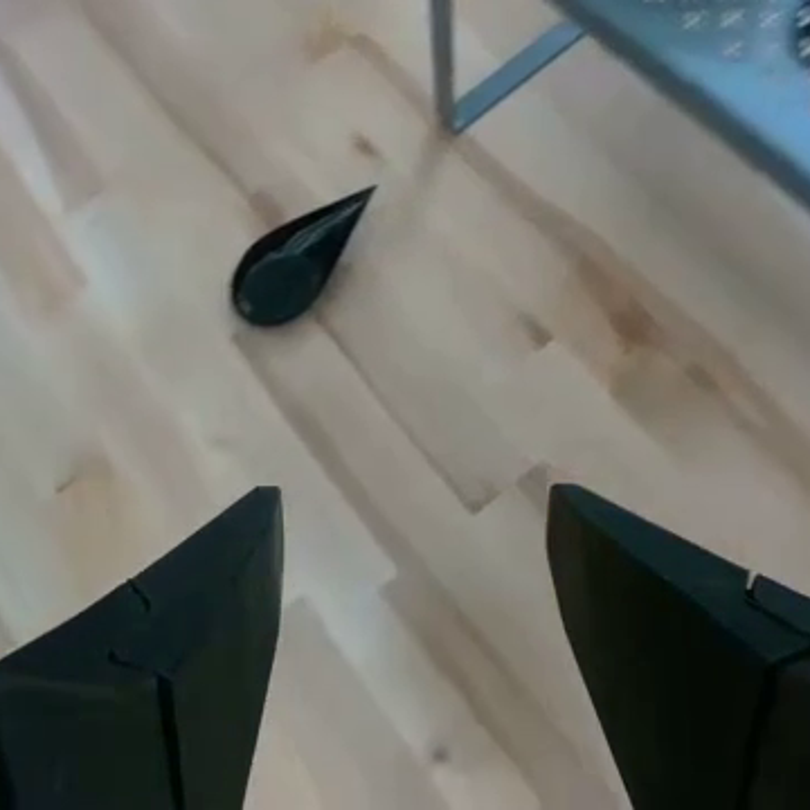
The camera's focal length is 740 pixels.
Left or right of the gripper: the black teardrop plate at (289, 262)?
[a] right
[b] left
b
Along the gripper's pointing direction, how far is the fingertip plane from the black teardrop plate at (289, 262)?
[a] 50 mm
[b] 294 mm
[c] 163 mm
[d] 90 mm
b
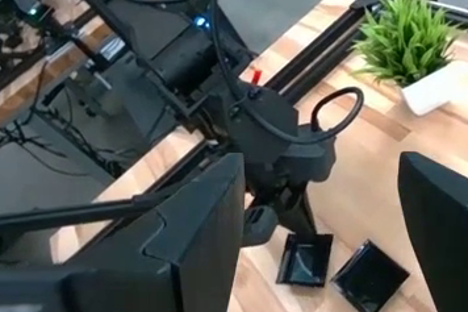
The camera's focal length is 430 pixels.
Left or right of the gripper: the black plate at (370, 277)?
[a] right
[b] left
a
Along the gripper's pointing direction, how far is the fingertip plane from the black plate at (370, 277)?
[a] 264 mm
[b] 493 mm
a
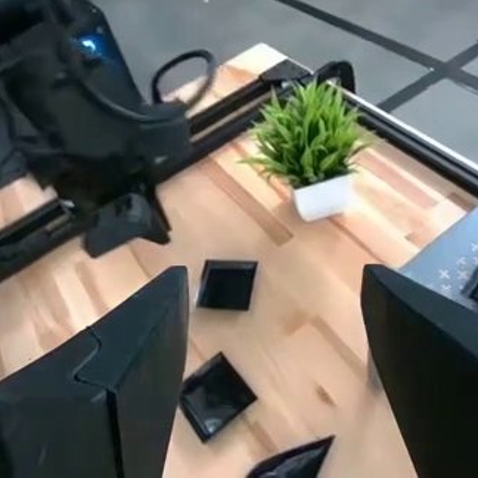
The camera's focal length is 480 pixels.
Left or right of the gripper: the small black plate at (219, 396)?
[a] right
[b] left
b
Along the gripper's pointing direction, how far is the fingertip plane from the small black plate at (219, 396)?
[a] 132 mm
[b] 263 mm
b
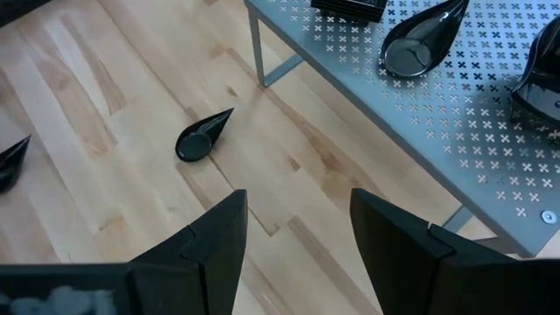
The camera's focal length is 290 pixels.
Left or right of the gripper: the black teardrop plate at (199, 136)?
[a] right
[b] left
b
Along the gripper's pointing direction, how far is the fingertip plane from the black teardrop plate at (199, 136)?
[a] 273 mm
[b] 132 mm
a
